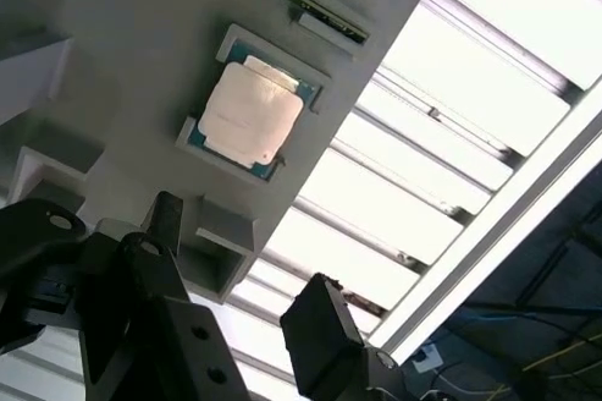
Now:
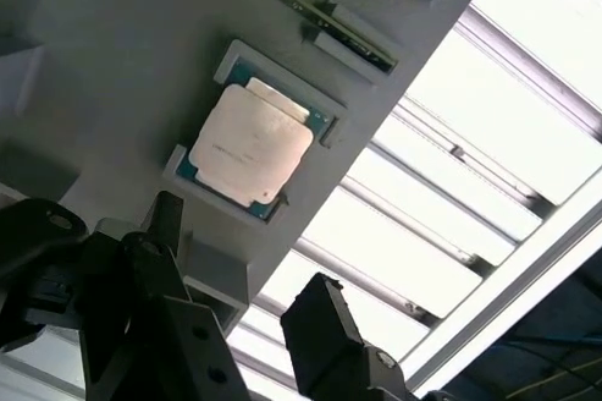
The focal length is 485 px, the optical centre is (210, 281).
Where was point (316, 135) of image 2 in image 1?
[306, 102]
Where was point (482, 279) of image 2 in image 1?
[464, 227]
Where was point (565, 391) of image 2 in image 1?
[583, 362]
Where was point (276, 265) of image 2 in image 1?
[278, 221]
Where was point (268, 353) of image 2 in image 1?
[275, 304]
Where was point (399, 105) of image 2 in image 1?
[379, 74]
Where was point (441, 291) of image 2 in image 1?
[427, 240]
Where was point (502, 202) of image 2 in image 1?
[477, 156]
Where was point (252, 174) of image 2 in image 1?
[252, 139]
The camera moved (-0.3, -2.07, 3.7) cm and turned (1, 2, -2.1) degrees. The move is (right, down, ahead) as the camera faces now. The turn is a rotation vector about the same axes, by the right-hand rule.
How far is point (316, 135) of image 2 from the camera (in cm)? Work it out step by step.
Match in image 1: (306, 102)
Lens distortion: small
Without the rotation = (306, 102) rotated by (-1, -2, 2.1) degrees = (294, 116)
Shift in x = 294 - 316 = -22 px
Pixels from centre = 294 - 210 = 84 px
Depth = (focal length * move right - pixels from centre * move ahead) / shift = (485 * (-0.3) - 84 * 3.7) / (-22) = (-145.5 - 310.8) / (-22) = -456.3 / (-22) = 20.7 cm
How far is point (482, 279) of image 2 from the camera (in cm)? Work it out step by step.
Match in image 1: (464, 227)
Lens distortion: small
Without the rotation = (464, 227) rotated by (-1, -2, 2.1) degrees = (444, 245)
Shift in x = 444 - 482 = -38 px
Pixels from centre = 444 - 210 = 234 px
Depth = (focal length * move right - pixels from centre * move ahead) / shift = (485 * (-0.3) - 234 * 3.7) / (-38) = (-145.5 - 865.8) / (-38) = -1011.3 / (-38) = 26.6 cm
